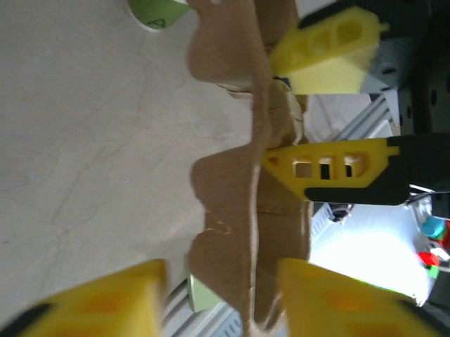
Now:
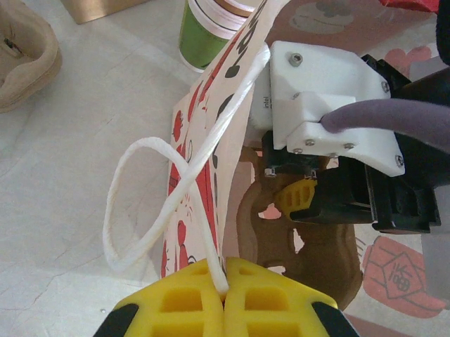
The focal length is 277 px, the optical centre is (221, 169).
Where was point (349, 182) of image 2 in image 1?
moved
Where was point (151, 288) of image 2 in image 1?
on the gripper
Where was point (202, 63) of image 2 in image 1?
[148, 20]
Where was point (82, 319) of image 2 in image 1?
out of view
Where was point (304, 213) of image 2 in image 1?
moved
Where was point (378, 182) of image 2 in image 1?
moved
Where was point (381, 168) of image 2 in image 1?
moved
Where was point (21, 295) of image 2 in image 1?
out of view
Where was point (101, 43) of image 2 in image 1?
out of view
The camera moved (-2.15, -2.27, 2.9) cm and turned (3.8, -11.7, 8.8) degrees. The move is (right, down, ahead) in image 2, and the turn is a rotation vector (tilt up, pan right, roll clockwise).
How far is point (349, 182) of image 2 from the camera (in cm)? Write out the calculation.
In image 1: it moved, so can't triangulate
Estimated depth ≈ 14.2 cm
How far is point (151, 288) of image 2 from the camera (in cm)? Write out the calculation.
In image 1: it moves with the camera, so can't triangulate
Estimated depth ≈ 7.0 cm
